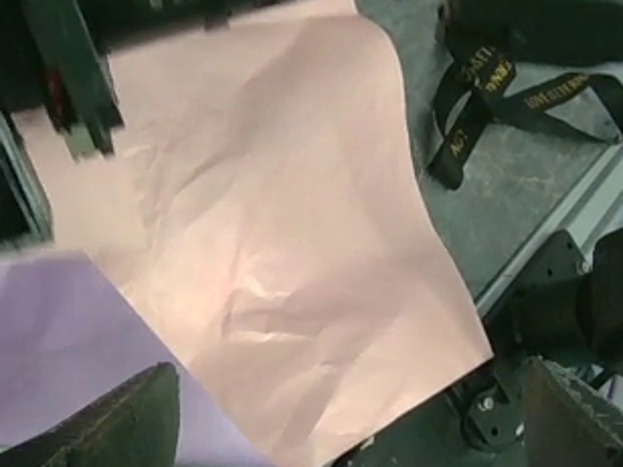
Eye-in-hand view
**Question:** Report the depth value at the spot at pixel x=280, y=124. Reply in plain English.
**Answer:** From the lens, the spot at pixel x=280, y=124 is about 49 cm away.

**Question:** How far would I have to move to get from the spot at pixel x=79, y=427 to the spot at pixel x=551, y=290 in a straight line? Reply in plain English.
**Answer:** Measured in 3D, the distance from the spot at pixel x=79, y=427 to the spot at pixel x=551, y=290 is 48 cm.

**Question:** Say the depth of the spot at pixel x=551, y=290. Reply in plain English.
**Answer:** The camera sees the spot at pixel x=551, y=290 at a depth of 54 cm.

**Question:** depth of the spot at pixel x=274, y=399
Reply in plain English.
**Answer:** The distance between the camera and the spot at pixel x=274, y=399 comes out to 42 cm.

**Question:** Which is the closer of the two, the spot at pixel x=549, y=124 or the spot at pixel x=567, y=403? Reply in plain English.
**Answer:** Between the spot at pixel x=549, y=124 and the spot at pixel x=567, y=403, the lens is nearest to the spot at pixel x=567, y=403.

